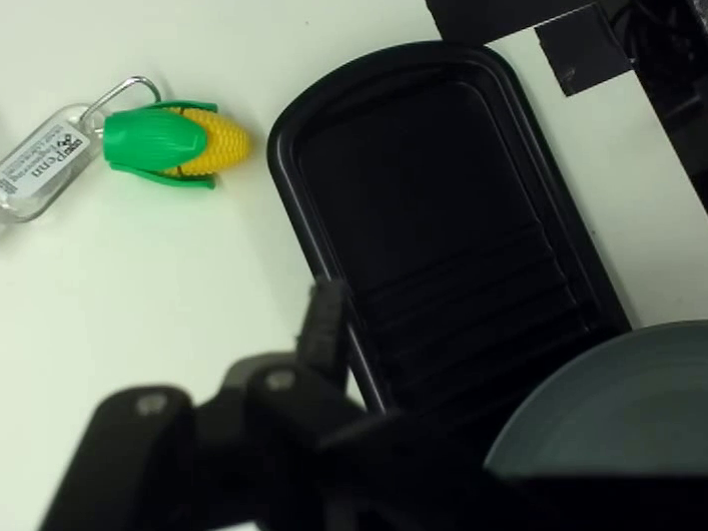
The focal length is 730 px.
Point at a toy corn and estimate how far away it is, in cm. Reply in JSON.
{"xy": [170, 143], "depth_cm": 38.6}
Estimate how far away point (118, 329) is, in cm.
40.9
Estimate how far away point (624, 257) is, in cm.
44.0
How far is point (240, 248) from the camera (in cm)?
42.1
